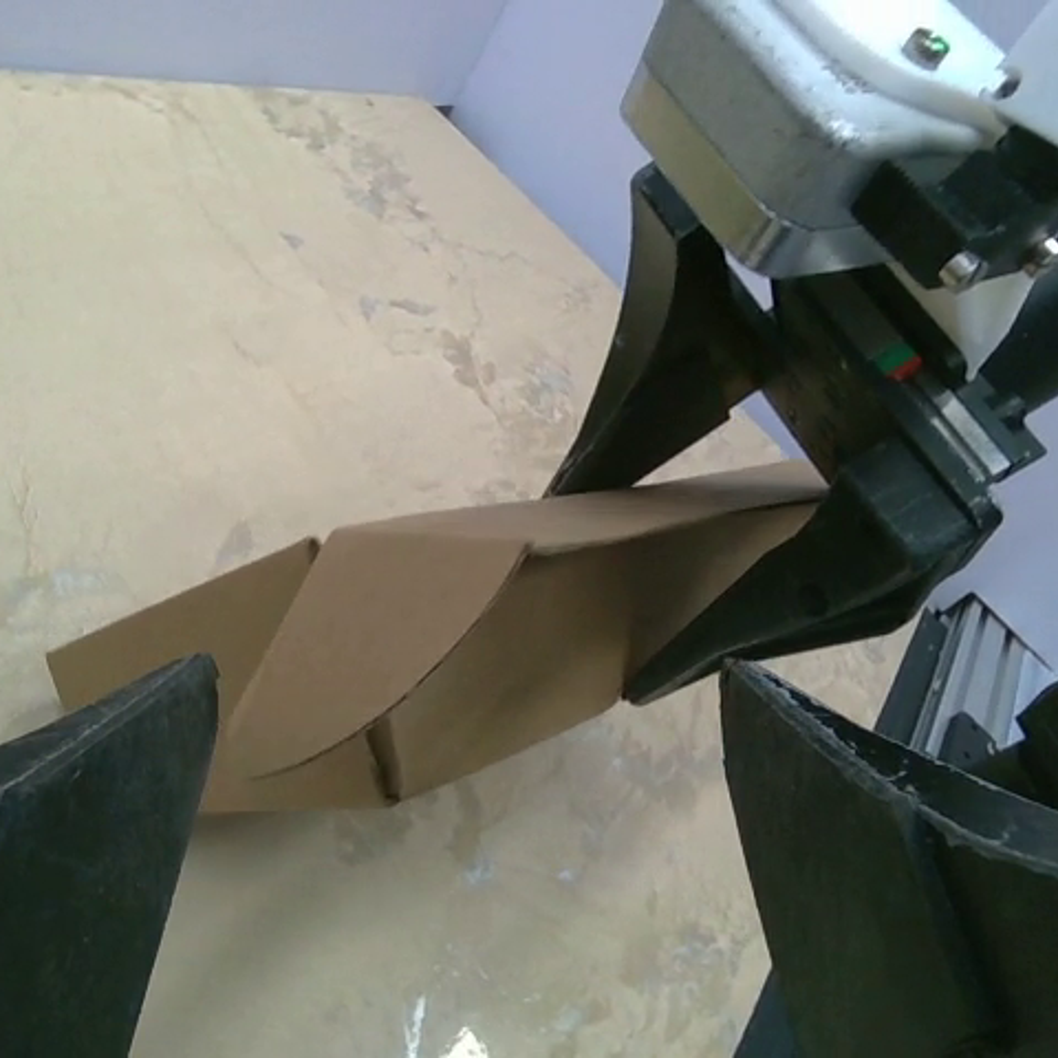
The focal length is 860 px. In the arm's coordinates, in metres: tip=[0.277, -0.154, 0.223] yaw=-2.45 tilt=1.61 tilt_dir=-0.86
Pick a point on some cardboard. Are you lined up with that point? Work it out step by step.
Cardboard: pixel (397, 655)
Where the gripper would land if lowered vertically: (172, 1007)
Offset right in the picture ~ -0.008 m (measured in the arm's xy plane; from this camera angle, the point appears right of the landing spot)
Offset up in the picture ~ 0.009 m
Picture right, in the arm's axes = (cos(yaw), sin(yaw)) = (cos(-2.45), sin(-2.45)) = (-0.770, -0.638)
Picture up, in the arm's axes = (-sin(yaw), cos(yaw)) = (0.638, -0.770)
Move = offset right * picture right + offset up * picture up = -0.008 * (-0.770, -0.638) + 0.009 * (0.638, -0.770) = (0.012, -0.002) m
New position = tip + move = (0.277, -0.154) + (0.012, -0.002) = (0.289, -0.156) m
Distance to move = sqrt(0.012**2 + (-0.002)**2) = 0.012 m
Lined up (within 0.02 m)? 0.012 < 0.02, so yes
